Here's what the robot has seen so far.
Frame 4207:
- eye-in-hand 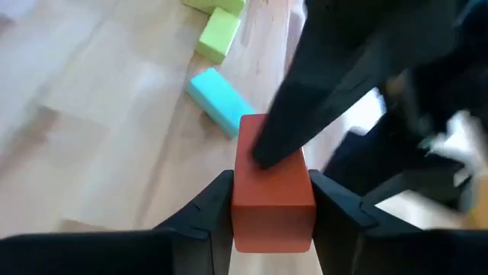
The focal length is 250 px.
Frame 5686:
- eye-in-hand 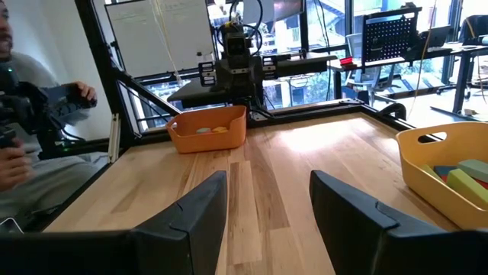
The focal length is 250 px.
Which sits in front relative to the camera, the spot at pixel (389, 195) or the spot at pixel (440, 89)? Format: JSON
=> {"value": "spot at pixel (389, 195)"}
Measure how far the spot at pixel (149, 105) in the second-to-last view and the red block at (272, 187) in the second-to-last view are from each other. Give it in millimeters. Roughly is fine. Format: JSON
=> {"value_mm": 144}
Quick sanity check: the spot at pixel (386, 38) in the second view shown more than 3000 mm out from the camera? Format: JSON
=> {"value": false}
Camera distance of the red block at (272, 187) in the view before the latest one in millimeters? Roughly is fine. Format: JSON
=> {"value_mm": 87}
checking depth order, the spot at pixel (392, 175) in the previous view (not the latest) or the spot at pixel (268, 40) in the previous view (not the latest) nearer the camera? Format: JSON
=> {"value": "spot at pixel (392, 175) in the previous view (not the latest)"}
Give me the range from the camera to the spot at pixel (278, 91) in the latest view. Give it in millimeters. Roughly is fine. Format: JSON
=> {"value_mm": 3464}
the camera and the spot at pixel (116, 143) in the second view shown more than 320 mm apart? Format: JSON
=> {"value": true}
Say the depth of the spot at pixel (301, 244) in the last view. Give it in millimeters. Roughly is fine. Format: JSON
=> {"value_mm": 311}
